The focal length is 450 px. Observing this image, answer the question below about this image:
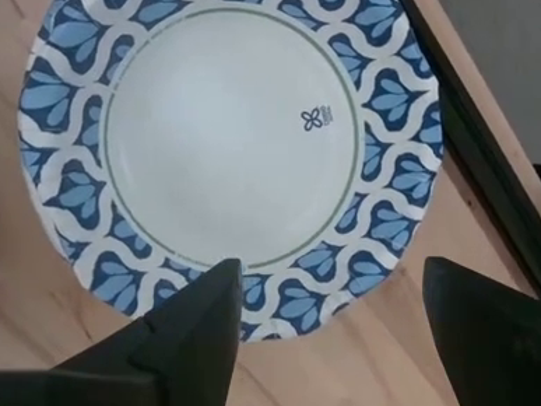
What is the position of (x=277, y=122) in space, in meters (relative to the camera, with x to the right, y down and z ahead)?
(0.004, -0.042, 0.239)

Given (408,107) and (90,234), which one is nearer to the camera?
(90,234)

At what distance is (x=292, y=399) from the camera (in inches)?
10.66

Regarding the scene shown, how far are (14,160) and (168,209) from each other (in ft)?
0.249

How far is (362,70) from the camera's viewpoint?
0.742 feet

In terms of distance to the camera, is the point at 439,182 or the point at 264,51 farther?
the point at 439,182

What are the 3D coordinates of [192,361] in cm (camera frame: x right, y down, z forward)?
(-1.2, 2.4, 7.0)

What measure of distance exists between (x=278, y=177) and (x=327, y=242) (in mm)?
43

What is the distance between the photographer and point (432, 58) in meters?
0.241

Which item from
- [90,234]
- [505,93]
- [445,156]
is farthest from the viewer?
[505,93]

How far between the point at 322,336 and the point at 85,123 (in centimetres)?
17.4

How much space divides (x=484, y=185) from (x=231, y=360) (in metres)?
0.227

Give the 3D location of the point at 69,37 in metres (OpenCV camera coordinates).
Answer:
(-0.076, -0.063, 0.173)

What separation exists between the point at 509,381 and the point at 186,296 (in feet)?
0.184

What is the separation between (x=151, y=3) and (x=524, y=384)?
7.42 inches

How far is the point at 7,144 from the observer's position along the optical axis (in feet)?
0.716

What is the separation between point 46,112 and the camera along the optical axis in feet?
0.573

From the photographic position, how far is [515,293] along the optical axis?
0.081 metres

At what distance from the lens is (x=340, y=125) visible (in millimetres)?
245

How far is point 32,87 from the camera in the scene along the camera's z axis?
0.563 feet

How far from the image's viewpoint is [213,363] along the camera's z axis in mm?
81

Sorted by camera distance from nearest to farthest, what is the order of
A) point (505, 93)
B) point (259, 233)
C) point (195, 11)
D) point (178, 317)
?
point (178, 317) < point (195, 11) < point (259, 233) < point (505, 93)

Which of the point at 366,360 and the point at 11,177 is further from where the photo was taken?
the point at 366,360
